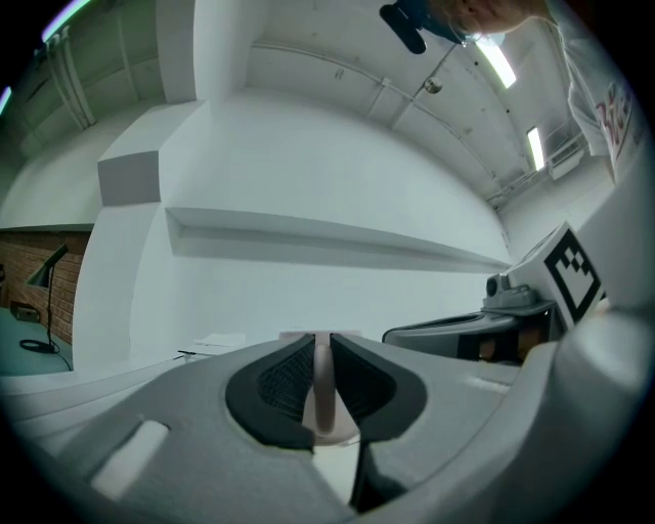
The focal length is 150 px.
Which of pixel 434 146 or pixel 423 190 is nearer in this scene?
pixel 423 190

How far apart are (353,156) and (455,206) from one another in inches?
51.93

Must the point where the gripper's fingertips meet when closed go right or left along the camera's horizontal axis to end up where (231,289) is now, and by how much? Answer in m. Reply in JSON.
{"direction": "left", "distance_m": 0.404}

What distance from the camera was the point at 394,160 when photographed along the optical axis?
1.154 meters

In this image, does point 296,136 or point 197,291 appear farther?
point 296,136

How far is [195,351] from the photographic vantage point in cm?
22.7

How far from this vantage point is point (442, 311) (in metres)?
0.956

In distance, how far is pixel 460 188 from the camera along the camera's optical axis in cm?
172.5

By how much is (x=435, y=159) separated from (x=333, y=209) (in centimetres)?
228.9

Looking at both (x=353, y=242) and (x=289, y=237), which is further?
(x=353, y=242)

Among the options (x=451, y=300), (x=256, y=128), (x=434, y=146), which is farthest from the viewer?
(x=434, y=146)

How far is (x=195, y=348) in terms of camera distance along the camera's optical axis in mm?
244

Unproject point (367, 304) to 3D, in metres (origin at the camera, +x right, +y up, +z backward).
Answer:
(0.223, -0.238, -0.776)

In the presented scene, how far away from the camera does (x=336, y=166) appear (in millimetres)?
833

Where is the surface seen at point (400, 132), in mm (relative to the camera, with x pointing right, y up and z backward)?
(1001, 1691, -1587)

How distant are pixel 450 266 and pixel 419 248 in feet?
1.673

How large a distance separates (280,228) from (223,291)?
0.377m

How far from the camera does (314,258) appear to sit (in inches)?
30.04

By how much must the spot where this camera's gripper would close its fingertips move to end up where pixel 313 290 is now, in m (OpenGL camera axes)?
(-0.063, -0.091, -0.598)

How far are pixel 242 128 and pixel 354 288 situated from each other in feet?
3.845

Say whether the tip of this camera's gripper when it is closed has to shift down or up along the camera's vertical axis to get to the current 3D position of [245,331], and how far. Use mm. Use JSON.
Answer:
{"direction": "down", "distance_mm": 239}

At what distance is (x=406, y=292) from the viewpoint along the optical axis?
2.924 feet

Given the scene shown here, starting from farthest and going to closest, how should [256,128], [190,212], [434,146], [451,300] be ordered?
[434,146] → [451,300] → [256,128] → [190,212]

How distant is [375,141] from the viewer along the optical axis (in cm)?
117.2

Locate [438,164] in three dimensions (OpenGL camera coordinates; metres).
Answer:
(1.626, 1.371, -1.715)

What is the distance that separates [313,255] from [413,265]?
715 mm

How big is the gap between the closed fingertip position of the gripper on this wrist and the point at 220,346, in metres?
0.352
